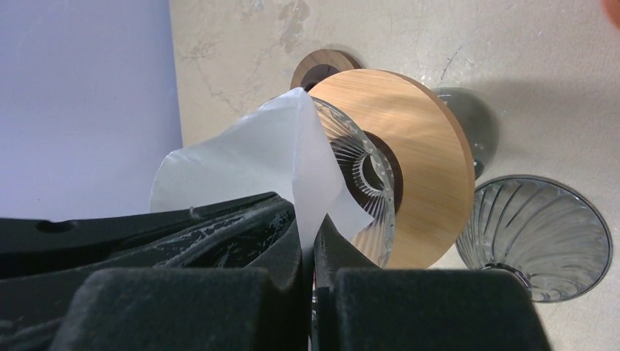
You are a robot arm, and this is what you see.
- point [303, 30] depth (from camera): 14 in.
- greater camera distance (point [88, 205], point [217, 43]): Point [88, 205].
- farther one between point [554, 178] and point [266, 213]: Point [554, 178].
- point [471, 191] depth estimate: 6 in.
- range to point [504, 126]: 10 in.
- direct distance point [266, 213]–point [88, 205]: 22 in.
